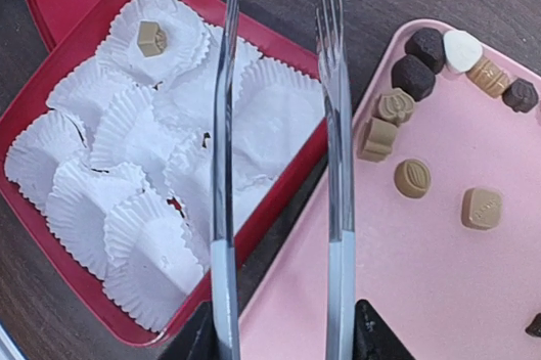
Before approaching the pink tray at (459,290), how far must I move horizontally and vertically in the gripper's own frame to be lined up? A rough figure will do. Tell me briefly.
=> Shift 0.11m to the right and 0.08m down.
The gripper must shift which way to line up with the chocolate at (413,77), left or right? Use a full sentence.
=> To reach the chocolate at (413,77), the hand has to go right.
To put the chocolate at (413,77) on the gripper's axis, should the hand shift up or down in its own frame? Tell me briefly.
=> Go up.
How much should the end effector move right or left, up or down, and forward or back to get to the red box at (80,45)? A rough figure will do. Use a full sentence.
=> The gripper-frame move from the fingertips to the red box at (80,45) is 0.15m to the left, 0.06m up and 0.16m forward.
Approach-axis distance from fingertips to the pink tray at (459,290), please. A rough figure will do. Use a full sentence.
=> The approach-axis offset between the TCP and the pink tray at (459,290) is 0.07m.
